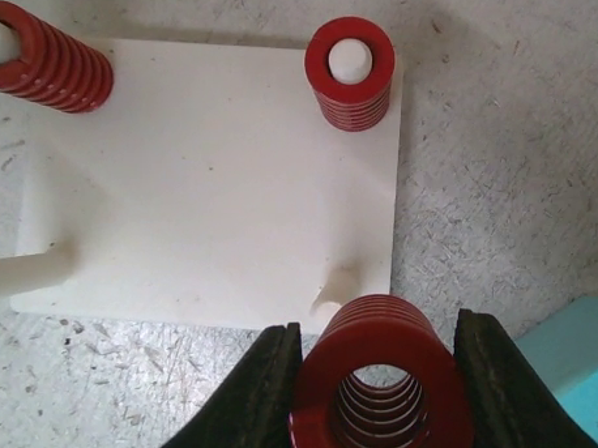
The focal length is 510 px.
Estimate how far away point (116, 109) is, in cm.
21.9
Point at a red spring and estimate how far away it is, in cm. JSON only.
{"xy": [60, 73], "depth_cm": 18.2}
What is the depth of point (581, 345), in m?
0.171
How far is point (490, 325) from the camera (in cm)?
8.5
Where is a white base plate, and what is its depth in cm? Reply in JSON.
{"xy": [208, 197], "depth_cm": 21.3}
